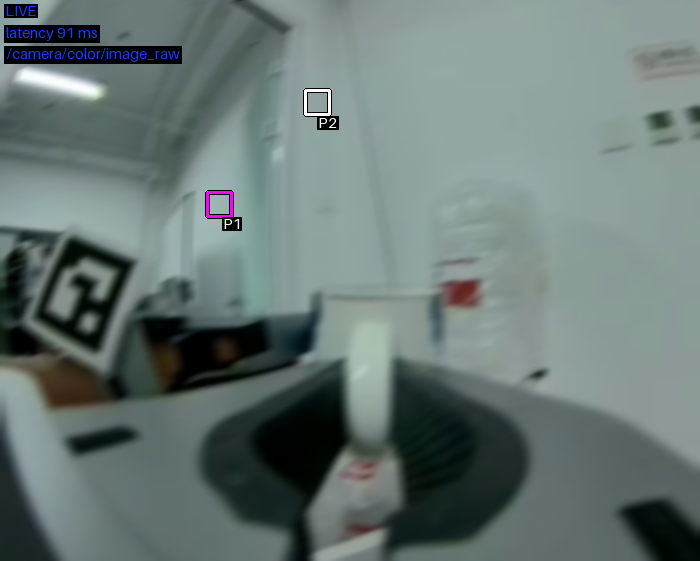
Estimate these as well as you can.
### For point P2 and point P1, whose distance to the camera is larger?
The farther one is point P1.

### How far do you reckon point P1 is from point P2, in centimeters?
Approximately 140.6 centimeters.

